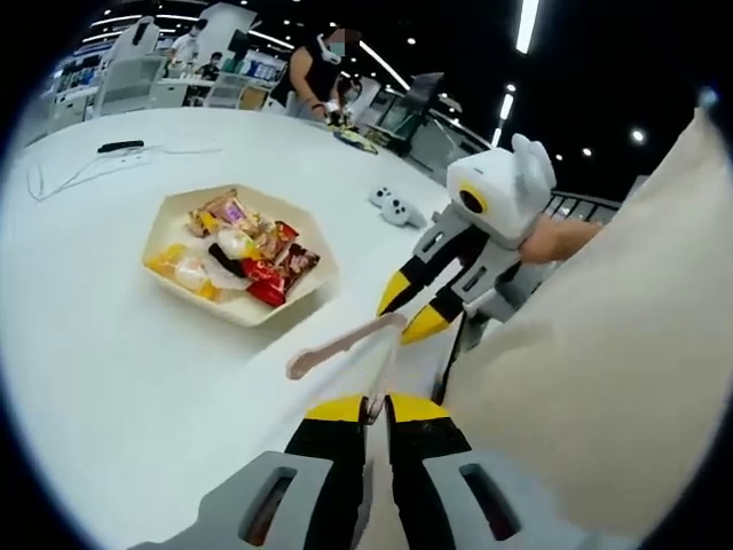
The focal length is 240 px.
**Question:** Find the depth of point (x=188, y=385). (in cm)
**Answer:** 12.3 centimeters.

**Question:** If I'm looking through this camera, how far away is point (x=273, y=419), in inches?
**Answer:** 5.6 inches.

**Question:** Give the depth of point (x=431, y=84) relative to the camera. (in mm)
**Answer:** 1420 millimeters.

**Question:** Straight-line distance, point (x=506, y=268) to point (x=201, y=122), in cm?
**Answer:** 86.1 centimeters.

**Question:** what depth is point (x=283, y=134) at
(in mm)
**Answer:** 701 millimeters.

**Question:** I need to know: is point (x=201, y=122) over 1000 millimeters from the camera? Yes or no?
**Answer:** No.

